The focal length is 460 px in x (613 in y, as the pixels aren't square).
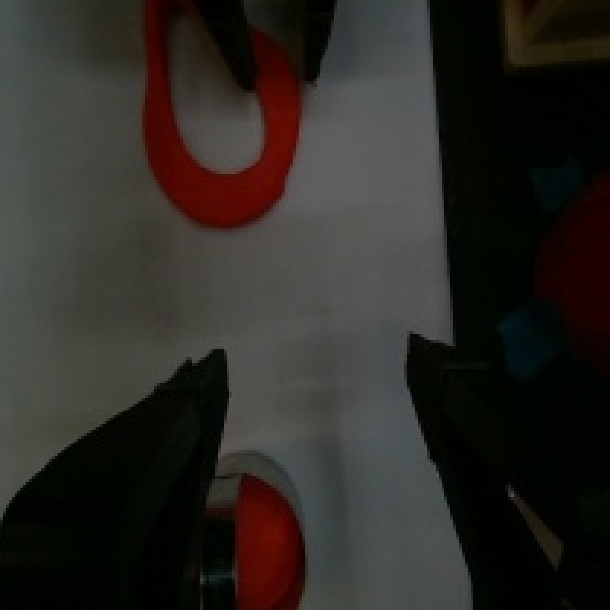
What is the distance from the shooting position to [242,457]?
7.97 inches

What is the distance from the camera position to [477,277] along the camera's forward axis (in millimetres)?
218

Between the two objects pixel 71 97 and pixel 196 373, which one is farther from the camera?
pixel 71 97

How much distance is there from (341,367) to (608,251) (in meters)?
0.111

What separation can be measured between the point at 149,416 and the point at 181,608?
0.109 ft

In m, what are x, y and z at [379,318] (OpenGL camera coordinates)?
(0.035, -0.005, -0.216)

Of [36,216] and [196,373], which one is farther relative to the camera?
[36,216]

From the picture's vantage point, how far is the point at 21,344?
0.687 ft

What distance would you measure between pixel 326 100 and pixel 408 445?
129mm

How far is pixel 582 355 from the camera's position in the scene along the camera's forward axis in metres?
0.189

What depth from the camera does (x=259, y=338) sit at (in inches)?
8.42

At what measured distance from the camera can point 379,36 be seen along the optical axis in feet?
0.717

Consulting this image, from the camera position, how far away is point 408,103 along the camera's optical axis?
218mm

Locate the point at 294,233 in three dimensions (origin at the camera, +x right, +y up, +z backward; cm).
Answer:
(-0.5, 2.5, -21.5)

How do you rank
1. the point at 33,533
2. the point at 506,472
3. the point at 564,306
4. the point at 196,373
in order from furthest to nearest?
the point at 564,306 → the point at 196,373 → the point at 506,472 → the point at 33,533

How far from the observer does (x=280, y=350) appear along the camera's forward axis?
21.4 centimetres

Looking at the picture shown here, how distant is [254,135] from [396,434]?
0.412 feet

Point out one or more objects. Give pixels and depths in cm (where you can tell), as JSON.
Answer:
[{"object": "cutter", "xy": [228, 564], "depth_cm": 14.2}, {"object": "dough ring", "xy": [225, 120]}]
